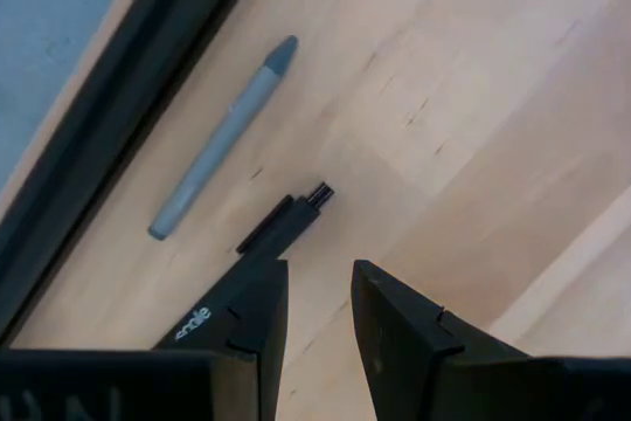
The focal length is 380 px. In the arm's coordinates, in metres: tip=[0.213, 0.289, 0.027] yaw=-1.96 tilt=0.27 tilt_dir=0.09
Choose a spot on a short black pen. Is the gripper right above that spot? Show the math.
Short black pen: at (284, 220)
Where the gripper would land: (325, 254)
Gap right in the image ≈ -0.014 m
Gap up in the image ≈ 0.014 m
Image right, in the arm's axes = (cos(yaw), sin(yaw)) = (cos(-1.96), sin(-1.96)) = (-0.379, -0.925)
Image up, in the arm's axes = (-sin(yaw), cos(yaw)) = (0.925, -0.379)
Move = gap right × image right + gap up × image up = -0.014 × (-0.379, -0.925) + 0.014 × (0.925, -0.379) = (0.018, 0.008) m
Target = tip + move = (0.213, 0.289) + (0.018, 0.008) = (0.231, 0.297) m
Length of the move = √(0.018² + 0.008²) = 0.01970 m
Lined up (within 0.02 m)? 0.01970 < 0.02, so yes
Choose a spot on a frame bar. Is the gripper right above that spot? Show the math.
Frame bar: at (85, 176)
Where the gripper would land: (325, 254)
Gap right in the image ≈ -0.082 m
Gap up in the image ≈ 0.030 m
Image right, in the arm's axes = (cos(yaw), sin(yaw)) = (cos(-1.96), sin(-1.96)) = (-0.379, -0.925)
Image up, in the arm's axes = (-sin(yaw), cos(yaw)) = (0.925, -0.379)
Move = gap right × image right + gap up × image up = -0.082 × (-0.379, -0.925) + 0.030 × (0.925, -0.379) = (0.059, 0.064) m
Target = tip + move = (0.213, 0.289) + (0.059, 0.064) = (0.272, 0.353) m
Length of the move = √(0.059² + 0.064²) = 0.087 m
Lined up (within 0.02 m)? 0.087 ≥ 0.02, so no
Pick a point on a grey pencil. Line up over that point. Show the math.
Grey pencil: at (222, 133)
Where the gripper would land: (325, 254)
Gap right in the image ≈ -0.037 m
Gap up in the image ≈ 0.044 m
Image right, in the arm's axes = (cos(yaw), sin(yaw)) = (cos(-1.96), sin(-1.96)) = (-0.379, -0.925)
Image up, in the arm's axes = (-sin(yaw), cos(yaw)) = (0.925, -0.379)
Move = gap right × image right + gap up × image up = -0.037 × (-0.379, -0.925) + 0.044 × (0.925, -0.379) = (0.055, 0.018) m
Target = tip + move = (0.213, 0.289) + (0.055, 0.018) = (0.268, 0.307) m
Length of the move = √(0.055² + 0.018²) = 0.058 m
Lined up already (within 0.02 m)? 0.058 ≥ 0.02, so no
